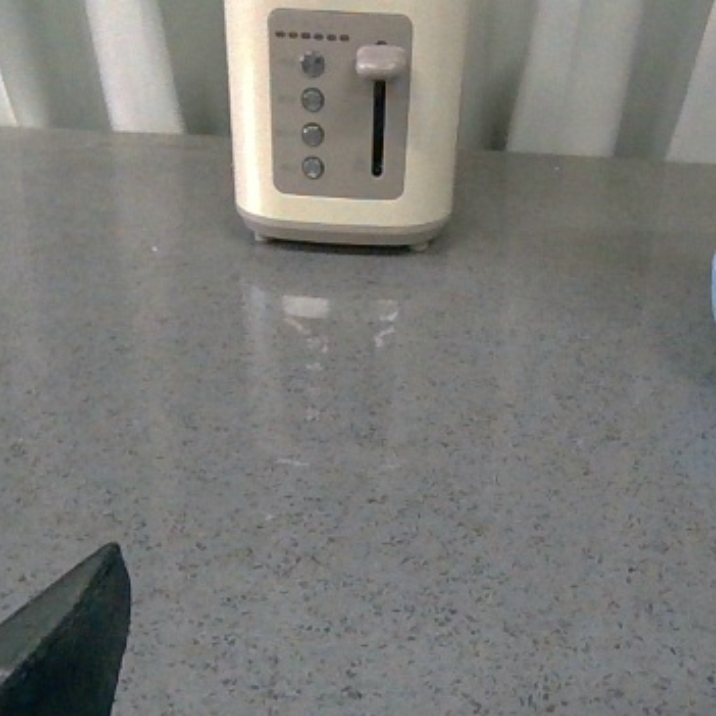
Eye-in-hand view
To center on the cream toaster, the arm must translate left.
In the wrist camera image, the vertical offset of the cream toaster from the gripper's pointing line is 1.0 inches up.
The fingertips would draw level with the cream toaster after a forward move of 17.0 inches.
